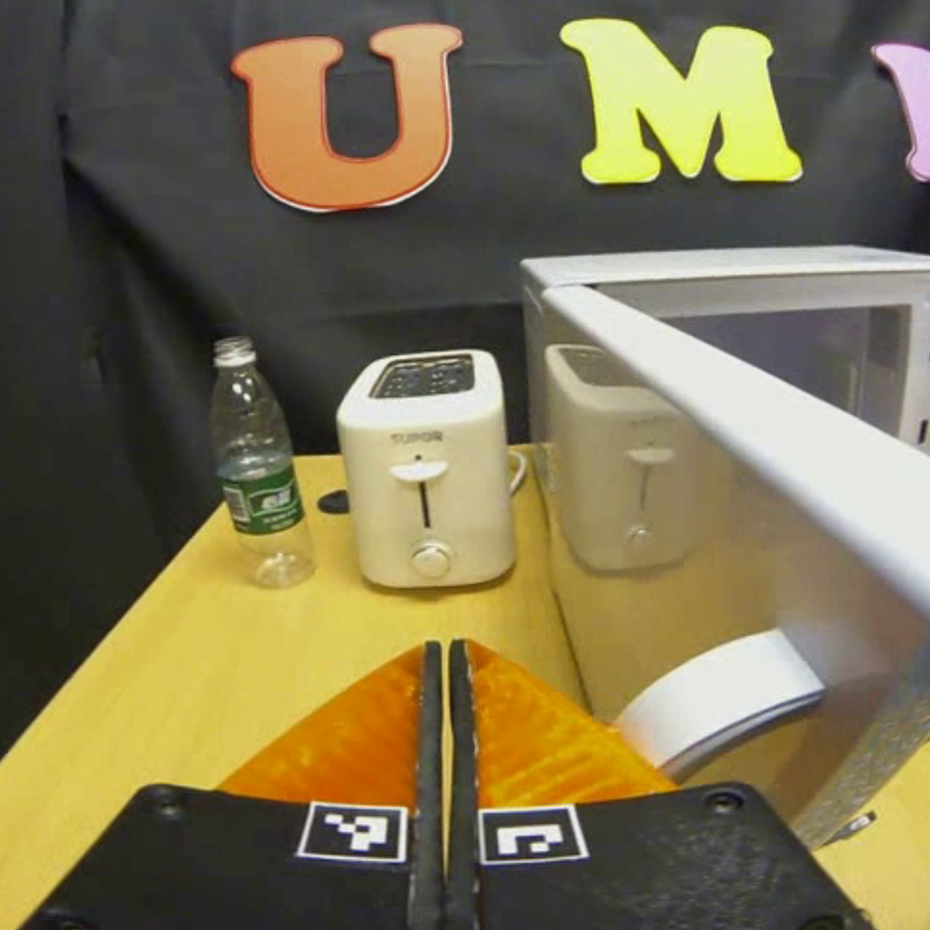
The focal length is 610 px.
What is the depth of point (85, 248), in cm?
67.9
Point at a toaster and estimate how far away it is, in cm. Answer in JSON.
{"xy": [421, 404], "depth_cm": 42.0}
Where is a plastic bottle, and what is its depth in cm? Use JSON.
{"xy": [250, 429], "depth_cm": 41.6}
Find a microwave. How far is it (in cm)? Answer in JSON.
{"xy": [788, 544], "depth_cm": 10.2}
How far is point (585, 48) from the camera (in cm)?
73.1
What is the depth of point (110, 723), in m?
0.271
